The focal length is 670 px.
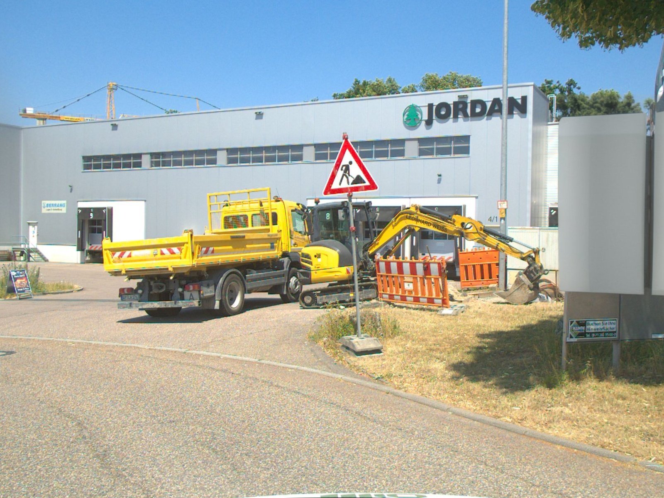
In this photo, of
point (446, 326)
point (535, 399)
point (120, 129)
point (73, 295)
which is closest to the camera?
point (535, 399)

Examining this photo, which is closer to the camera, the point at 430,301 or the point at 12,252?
the point at 430,301

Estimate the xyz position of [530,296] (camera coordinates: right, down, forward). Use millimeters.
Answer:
(4037, 915, 13554)

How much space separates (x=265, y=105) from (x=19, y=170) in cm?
2606

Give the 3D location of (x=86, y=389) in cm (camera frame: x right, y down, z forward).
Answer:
(-275, 151, 756)

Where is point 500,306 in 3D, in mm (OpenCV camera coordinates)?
(3373, 1101, 13418)

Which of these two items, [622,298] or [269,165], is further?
[269,165]

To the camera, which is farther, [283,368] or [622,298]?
[283,368]

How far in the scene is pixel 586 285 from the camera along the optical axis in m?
7.08

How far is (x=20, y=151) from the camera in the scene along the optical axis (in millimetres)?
59554

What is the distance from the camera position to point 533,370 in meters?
7.49

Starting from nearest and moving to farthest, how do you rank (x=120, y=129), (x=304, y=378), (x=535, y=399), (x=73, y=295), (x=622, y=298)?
(x=535, y=399), (x=622, y=298), (x=304, y=378), (x=73, y=295), (x=120, y=129)

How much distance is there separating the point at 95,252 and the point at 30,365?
49830 millimetres

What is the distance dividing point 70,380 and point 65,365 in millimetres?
1538

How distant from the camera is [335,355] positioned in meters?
9.68

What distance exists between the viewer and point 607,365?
23.6ft

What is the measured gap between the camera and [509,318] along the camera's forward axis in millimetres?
12184

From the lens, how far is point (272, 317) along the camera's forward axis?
581 inches

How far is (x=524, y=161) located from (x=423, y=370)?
1326 inches

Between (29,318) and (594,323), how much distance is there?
15.6m

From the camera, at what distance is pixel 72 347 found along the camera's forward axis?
12249mm

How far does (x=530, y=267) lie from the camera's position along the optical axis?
13654mm

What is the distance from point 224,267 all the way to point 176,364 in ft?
23.3
